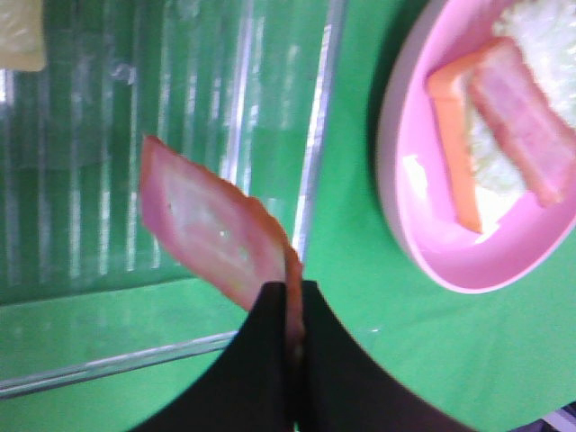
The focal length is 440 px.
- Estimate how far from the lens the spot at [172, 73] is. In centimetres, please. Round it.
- roughly 18cm
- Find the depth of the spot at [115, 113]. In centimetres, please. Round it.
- roughly 18cm
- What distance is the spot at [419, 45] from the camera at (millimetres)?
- roughly 208mm
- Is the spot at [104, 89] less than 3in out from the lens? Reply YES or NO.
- NO
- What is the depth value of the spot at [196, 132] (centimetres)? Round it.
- roughly 20cm
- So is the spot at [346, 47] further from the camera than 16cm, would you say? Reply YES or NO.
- YES
